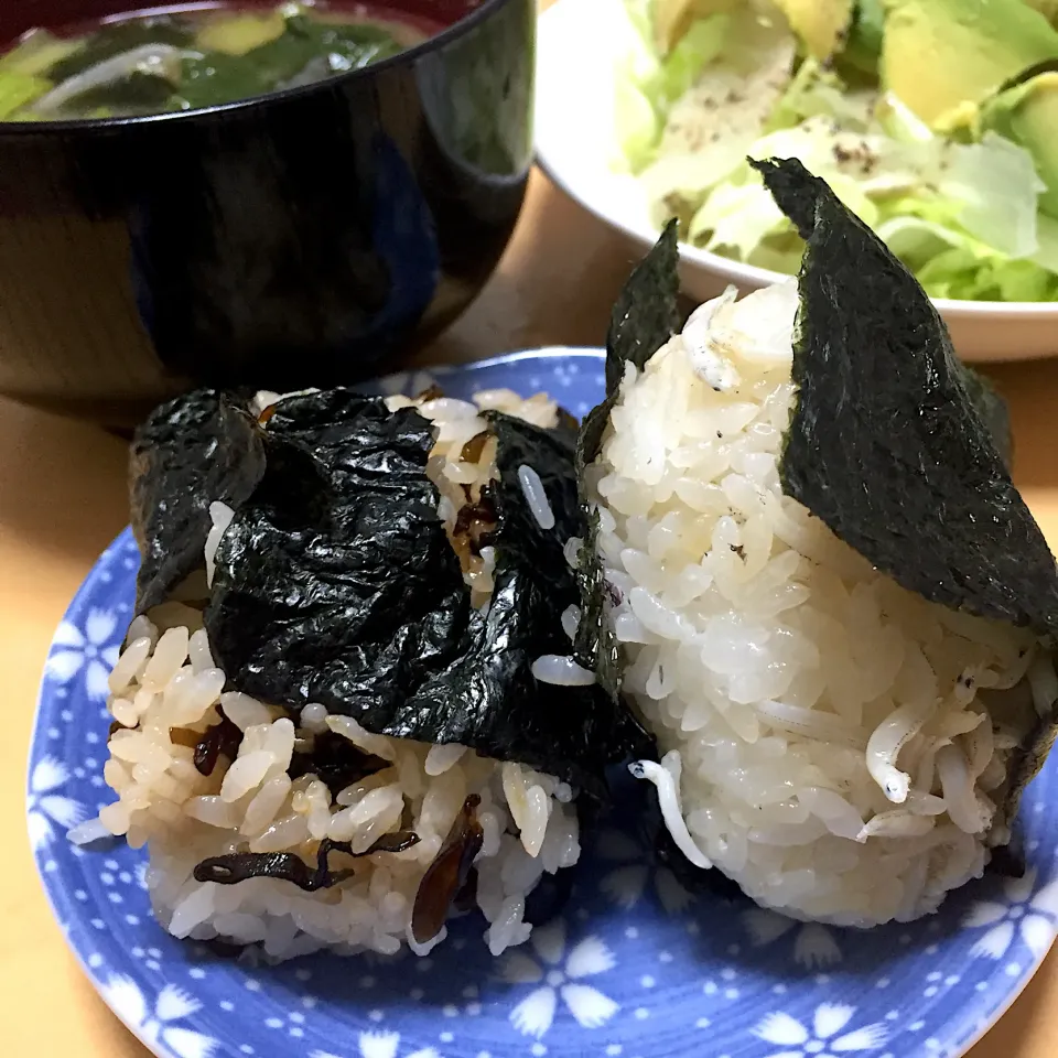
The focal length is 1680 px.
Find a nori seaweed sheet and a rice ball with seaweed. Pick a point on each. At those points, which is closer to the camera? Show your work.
Nori seaweed sheet: at (636, 346), depth ~ 23.5 cm
Rice ball with seaweed: at (352, 672), depth ~ 21.2 cm
Comparison: 21.2 < 23.5
Closer to the camera: rice ball with seaweed
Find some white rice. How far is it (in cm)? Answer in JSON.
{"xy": [791, 648], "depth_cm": 19.9}
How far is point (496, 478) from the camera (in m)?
0.231
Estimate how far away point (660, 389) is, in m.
0.218
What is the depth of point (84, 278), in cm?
24.5
